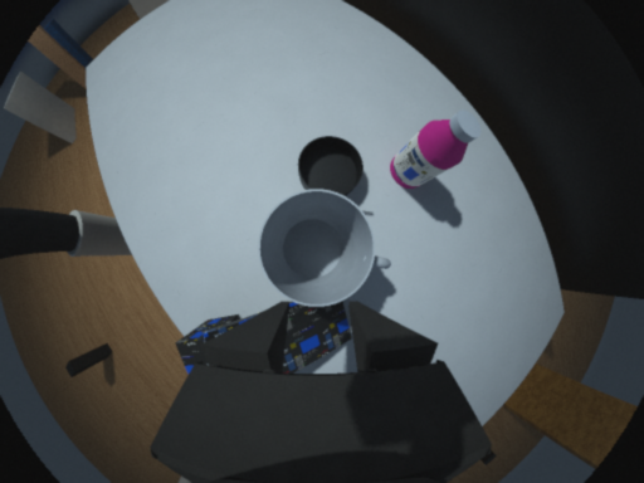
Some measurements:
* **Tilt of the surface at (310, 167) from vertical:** 90°
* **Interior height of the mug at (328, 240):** 11.0 centimeters
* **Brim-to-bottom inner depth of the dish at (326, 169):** 2.8 centimeters
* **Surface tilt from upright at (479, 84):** 0°
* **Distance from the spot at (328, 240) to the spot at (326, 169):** 9.5 centimeters
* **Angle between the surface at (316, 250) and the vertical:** 90°
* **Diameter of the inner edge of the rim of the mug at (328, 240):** 8.9 centimeters
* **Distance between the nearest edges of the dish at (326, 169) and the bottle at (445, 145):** 5.0 centimeters
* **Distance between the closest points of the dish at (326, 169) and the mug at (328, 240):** 2.1 centimeters
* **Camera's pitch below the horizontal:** 85°
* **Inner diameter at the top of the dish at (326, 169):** 7.7 centimeters
